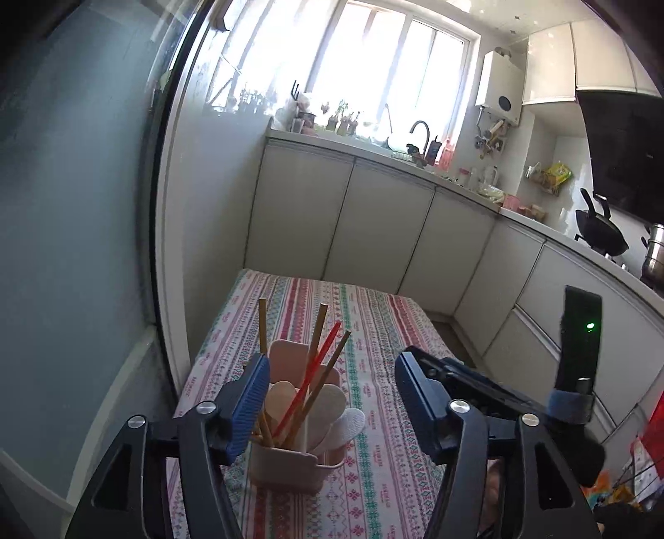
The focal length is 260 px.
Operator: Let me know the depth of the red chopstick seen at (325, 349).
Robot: It's roughly 241 millimeters from the lens.
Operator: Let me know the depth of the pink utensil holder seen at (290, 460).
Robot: It's roughly 198 millimeters from the lens.
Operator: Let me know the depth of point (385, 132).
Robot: It's roughly 1446 millimeters from the lens.
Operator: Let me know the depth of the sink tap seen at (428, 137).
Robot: It's roughly 1265 millimeters from the lens.
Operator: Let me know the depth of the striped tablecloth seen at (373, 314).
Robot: It's roughly 711 millimeters from the lens.
